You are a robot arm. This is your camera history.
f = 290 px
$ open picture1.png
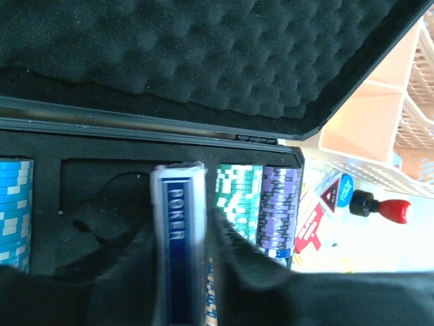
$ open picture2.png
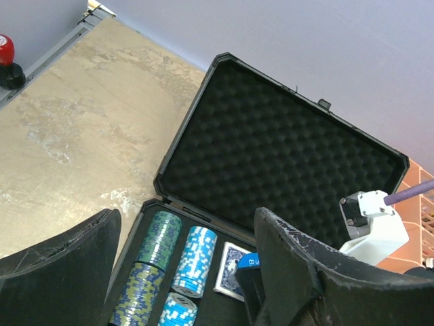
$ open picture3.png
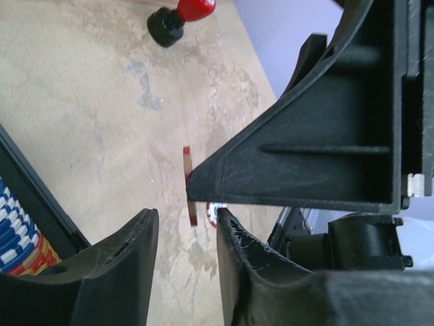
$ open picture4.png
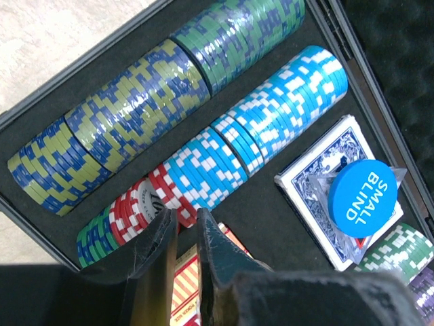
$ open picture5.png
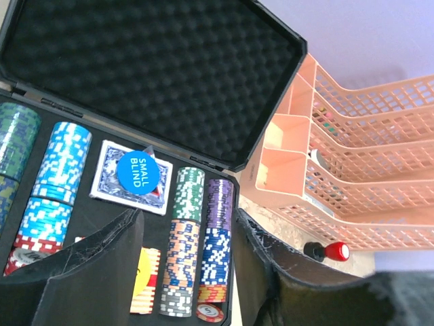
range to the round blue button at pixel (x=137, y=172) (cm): 31.3
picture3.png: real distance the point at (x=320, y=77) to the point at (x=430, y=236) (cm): 31.9
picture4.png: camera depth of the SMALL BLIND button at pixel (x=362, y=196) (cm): 18.1
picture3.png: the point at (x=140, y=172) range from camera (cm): 27.1
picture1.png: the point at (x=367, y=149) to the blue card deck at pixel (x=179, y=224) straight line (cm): 28.9
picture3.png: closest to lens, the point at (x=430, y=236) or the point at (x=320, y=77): point at (x=320, y=77)
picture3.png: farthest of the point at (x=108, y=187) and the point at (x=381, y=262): point at (x=381, y=262)
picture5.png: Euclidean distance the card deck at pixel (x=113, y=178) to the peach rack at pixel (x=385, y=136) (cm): 58.7
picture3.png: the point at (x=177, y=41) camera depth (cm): 37.7
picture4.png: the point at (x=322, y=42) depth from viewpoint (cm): 18.3
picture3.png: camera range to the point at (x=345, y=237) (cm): 36.9
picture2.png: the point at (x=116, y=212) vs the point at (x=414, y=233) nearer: point at (x=116, y=212)
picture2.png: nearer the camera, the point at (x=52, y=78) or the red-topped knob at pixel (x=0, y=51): red-topped knob at pixel (x=0, y=51)
